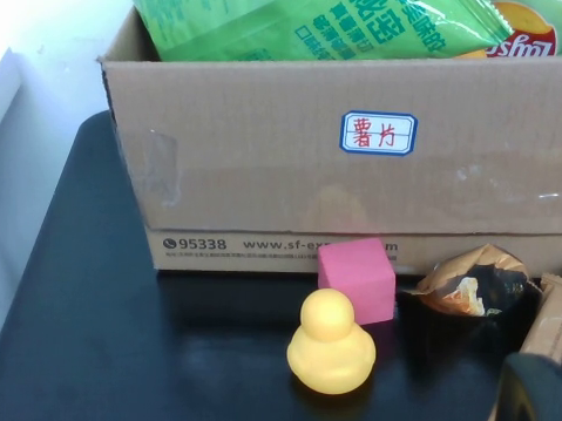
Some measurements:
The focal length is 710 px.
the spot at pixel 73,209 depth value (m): 0.505
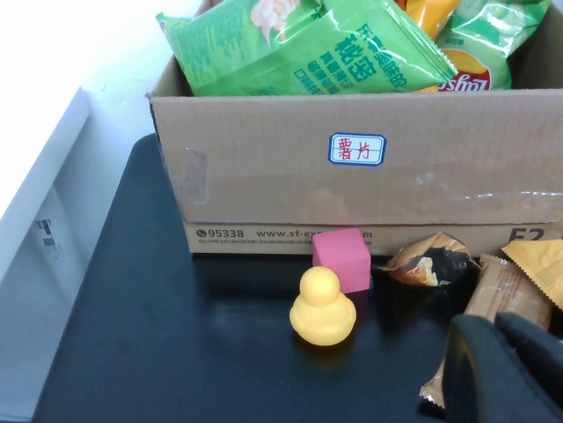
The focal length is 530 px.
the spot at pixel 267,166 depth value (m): 0.371
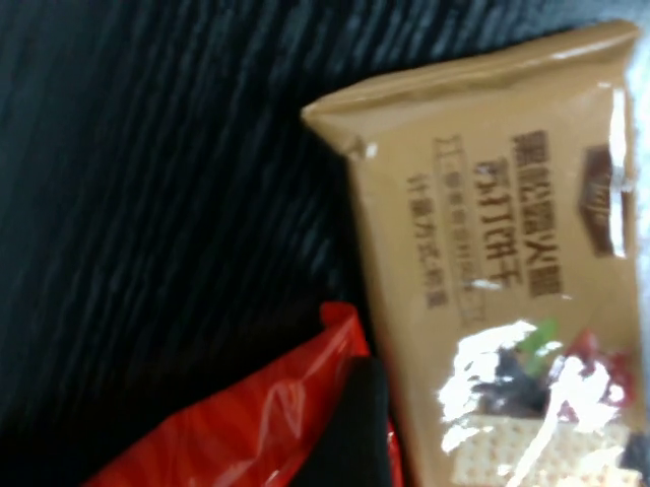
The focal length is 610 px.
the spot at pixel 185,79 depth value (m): 0.119
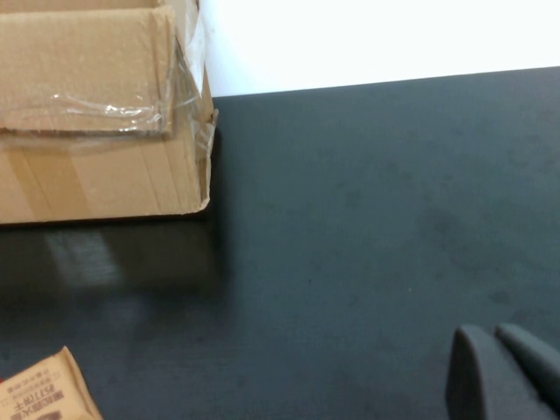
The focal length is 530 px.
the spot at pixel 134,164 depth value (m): 0.476
